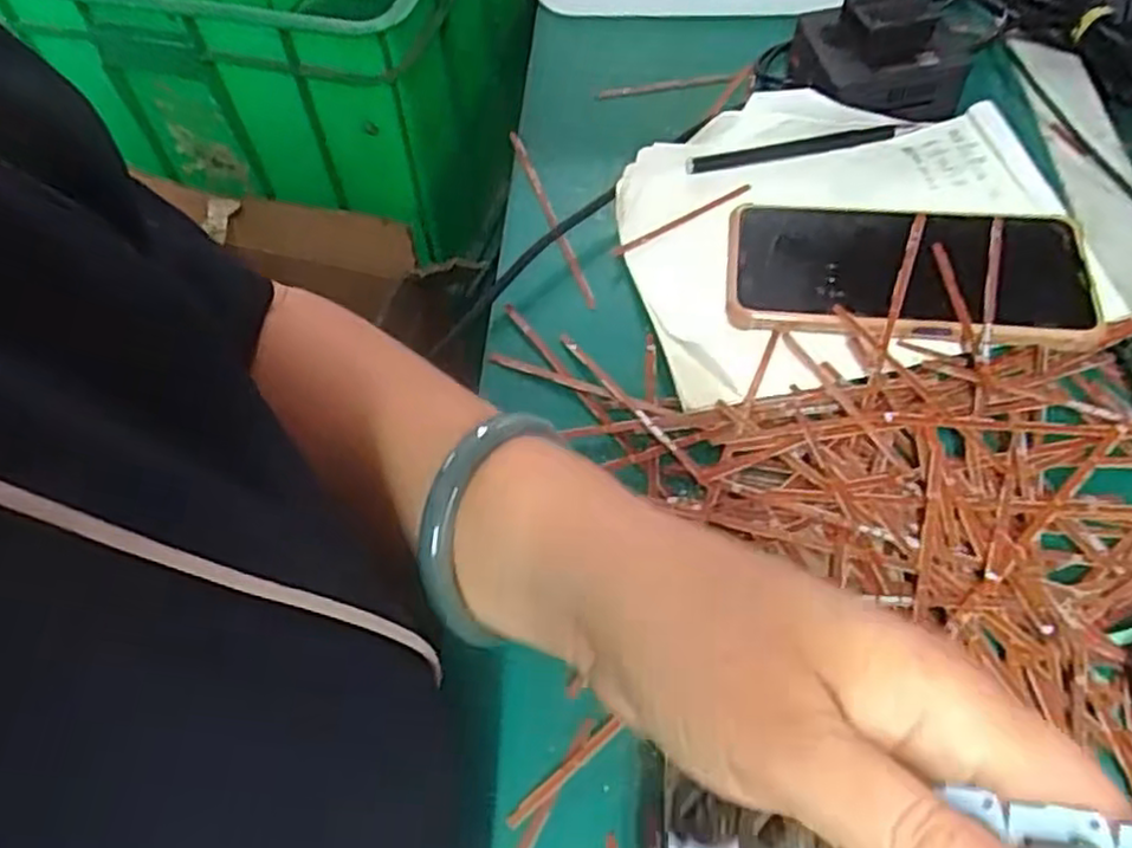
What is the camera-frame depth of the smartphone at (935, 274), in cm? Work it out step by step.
Opposite edges: (727, 267), (1092, 284)
Actual size across the view: about 17.3 cm
Size in pixels = sqrt((1092 - 727)^2 + (284 - 267)^2) = 365 px
Focal length: about 830 px
Depth = focal length * actual size / size in pixels = 830 * 17.3 / 365 = 39.3 cm
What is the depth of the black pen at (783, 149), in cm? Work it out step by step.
Opposite edges: (689, 168), (900, 129)
Actual size across the view: about 11.7 cm
Size in pixels = sqrt((900 - 689)^2 + (168 - 129)^2) = 215 px
Depth = focal length * actual size / size in pixels = 830 * 11.7 / 215 = 45.2 cm
